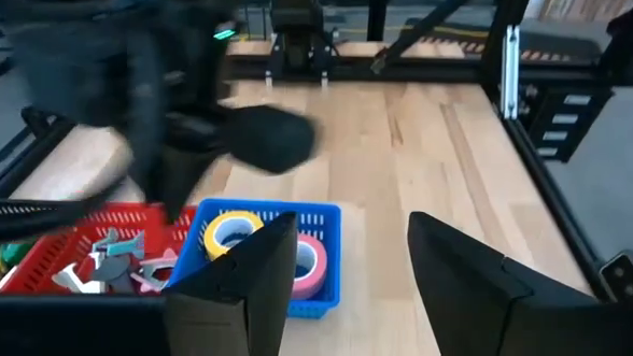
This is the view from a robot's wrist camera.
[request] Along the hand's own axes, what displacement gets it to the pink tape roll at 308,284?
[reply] The arm brings its fingertips to the pink tape roll at 308,284 by translating the gripper 2.1 cm to the left, 15.5 cm down and 16.6 cm forward.
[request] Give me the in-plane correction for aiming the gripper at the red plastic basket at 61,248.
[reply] The horizontal and vertical correction to target the red plastic basket at 61,248 is 28.3 cm to the left and 15.1 cm down.
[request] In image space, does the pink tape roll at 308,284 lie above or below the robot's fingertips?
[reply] The pink tape roll at 308,284 appears below the robot's fingertips in the frame.
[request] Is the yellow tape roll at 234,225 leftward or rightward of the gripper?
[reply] To reach the yellow tape roll at 234,225, the hand has to go left.
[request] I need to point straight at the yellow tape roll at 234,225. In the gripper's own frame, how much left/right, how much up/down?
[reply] The alignment correction needed for the yellow tape roll at 234,225 in the tool frame is 10.2 cm to the left and 13.0 cm down.
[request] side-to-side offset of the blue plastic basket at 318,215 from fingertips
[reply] The lateral offset of the blue plastic basket at 318,215 from the gripper fingertips is 1.3 cm to the left.
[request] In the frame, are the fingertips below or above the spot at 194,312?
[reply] In the frame, the fingertips are above the spot at 194,312.
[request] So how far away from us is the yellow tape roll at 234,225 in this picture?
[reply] In this image, the depth of the yellow tape roll at 234,225 is roughly 37.0 cm.
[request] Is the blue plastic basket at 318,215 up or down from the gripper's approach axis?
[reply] In gripper coordinates, the vertical direction toward the blue plastic basket at 318,215 is down.
